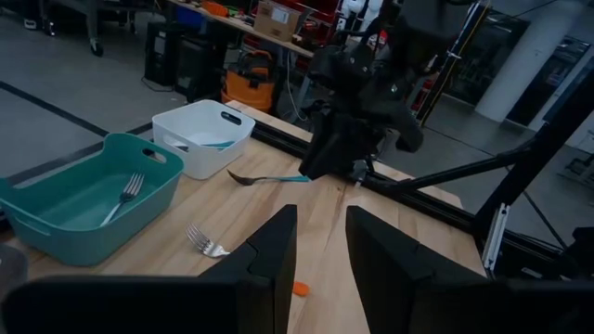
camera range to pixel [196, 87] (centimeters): 282.6
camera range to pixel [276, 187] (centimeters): 63.9
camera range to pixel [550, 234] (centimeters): 289.2
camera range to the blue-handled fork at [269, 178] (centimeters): 65.9
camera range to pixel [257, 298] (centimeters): 4.6
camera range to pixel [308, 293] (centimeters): 44.2
